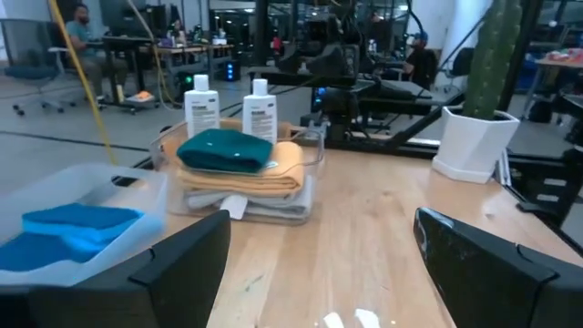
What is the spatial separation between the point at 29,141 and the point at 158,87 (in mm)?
1937

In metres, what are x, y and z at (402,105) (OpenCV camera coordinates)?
(0.419, -0.241, 1.139)

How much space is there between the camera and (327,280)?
34.5 centimetres

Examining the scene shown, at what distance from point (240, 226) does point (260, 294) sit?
13.1 centimetres

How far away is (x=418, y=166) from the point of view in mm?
690

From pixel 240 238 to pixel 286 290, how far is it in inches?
4.38

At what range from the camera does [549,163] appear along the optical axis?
691 mm

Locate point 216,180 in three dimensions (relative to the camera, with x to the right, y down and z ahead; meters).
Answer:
(-0.113, 0.019, 0.429)

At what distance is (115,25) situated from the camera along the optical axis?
12.591ft

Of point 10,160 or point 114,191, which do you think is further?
point 10,160

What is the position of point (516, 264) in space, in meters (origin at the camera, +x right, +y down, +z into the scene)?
(0.049, 0.021, 0.064)

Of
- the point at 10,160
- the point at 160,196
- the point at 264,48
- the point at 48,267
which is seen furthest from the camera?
the point at 10,160

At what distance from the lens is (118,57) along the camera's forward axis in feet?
13.390

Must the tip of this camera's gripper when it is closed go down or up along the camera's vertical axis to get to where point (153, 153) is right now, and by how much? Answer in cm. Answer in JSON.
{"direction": "up", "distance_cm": 4.7}

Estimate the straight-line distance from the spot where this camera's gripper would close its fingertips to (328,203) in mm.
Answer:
401

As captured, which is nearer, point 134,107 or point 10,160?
point 10,160

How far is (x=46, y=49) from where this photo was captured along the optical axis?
379.5 cm

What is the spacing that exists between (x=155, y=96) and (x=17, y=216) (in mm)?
4443

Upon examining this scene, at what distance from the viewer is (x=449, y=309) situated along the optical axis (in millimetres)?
87

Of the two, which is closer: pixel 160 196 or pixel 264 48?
pixel 160 196

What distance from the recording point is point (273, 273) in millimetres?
349

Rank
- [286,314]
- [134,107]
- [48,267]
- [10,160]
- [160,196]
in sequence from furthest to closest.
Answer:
[134,107]
[10,160]
[160,196]
[286,314]
[48,267]

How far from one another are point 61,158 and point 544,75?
599.3 cm

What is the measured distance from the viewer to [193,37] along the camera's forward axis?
178.39 inches

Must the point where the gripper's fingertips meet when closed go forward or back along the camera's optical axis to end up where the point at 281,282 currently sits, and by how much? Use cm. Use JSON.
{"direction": "forward", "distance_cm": 22.7}

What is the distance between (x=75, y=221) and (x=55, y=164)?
2.666m

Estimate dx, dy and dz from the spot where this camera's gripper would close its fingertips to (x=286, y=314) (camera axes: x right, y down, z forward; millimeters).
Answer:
(-18, 130, 188)
